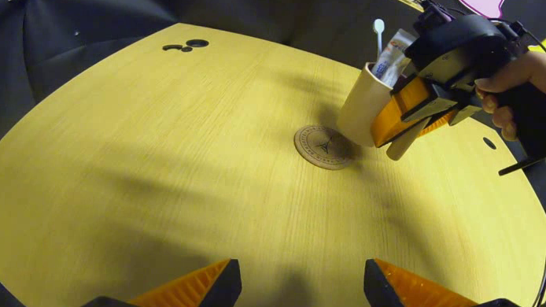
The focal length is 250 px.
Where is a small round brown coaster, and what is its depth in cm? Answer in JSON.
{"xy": [321, 146], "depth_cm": 36.7}
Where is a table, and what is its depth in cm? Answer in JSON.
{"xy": [157, 179], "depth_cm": 23.9}
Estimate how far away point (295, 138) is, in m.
0.360
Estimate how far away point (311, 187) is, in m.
0.305
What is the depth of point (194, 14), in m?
0.536
